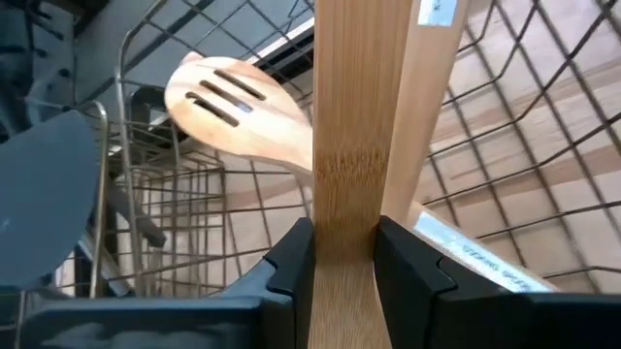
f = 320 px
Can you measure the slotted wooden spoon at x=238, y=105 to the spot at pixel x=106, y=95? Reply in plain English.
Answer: Straight line: 2592 mm.
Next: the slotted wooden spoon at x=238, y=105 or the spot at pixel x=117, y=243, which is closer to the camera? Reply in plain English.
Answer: Looks like the slotted wooden spoon at x=238, y=105.
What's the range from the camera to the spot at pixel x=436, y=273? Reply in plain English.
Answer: Around 66 mm.
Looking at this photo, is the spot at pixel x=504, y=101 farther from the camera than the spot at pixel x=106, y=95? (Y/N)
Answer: N.
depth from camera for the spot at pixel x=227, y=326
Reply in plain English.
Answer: 35 mm from the camera.
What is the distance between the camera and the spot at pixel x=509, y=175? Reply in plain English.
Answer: About 176 mm.
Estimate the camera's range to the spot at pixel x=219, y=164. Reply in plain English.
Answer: It's roughly 304 mm from the lens.
